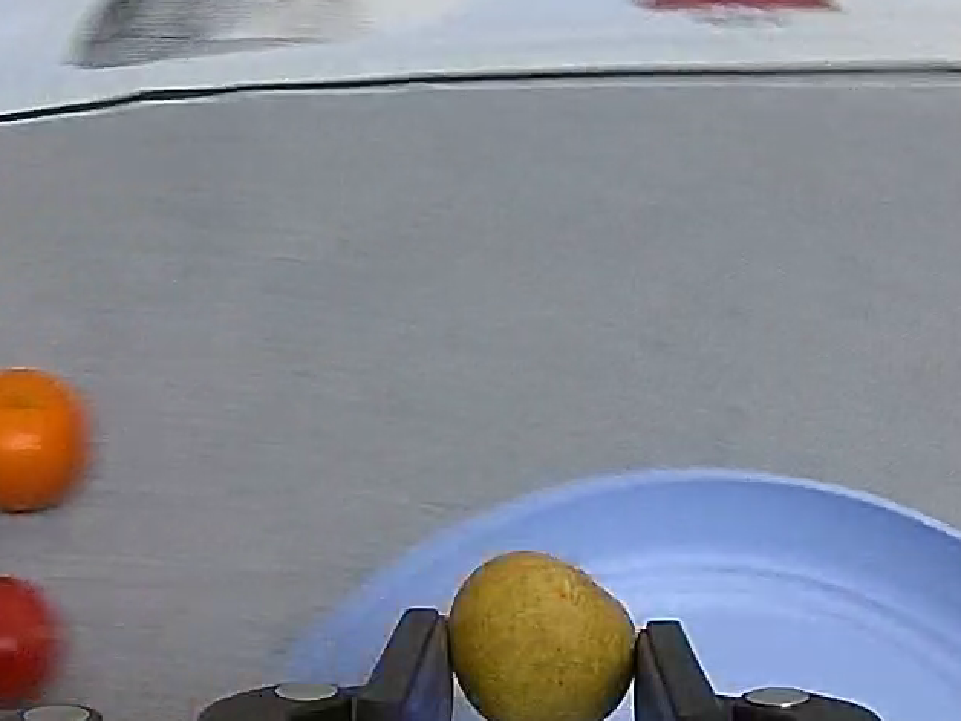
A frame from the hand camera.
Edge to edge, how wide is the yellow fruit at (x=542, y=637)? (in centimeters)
2.4cm
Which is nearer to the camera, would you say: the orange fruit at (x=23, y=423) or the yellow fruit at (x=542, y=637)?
the yellow fruit
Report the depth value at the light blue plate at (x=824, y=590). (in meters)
0.259m
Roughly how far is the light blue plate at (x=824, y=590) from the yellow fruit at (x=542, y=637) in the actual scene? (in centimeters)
14.2cm
